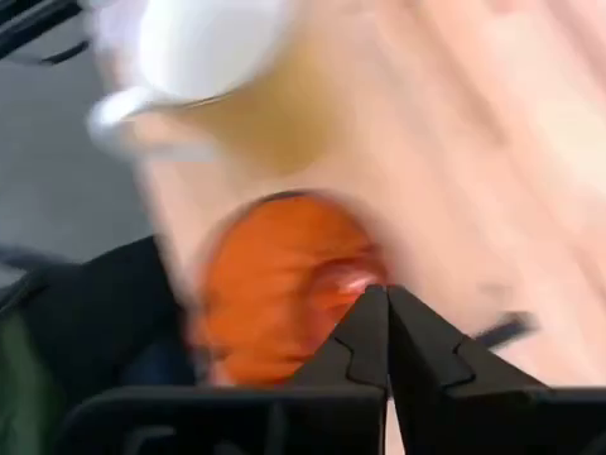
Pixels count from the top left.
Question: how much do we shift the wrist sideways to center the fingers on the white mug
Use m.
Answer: The left-right offset of the white mug with respect to the end effector is 0.088m to the left.

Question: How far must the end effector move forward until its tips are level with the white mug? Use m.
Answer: Projected onto the approach axis, the distance from the fingertips to the white mug comes to 0.149m.

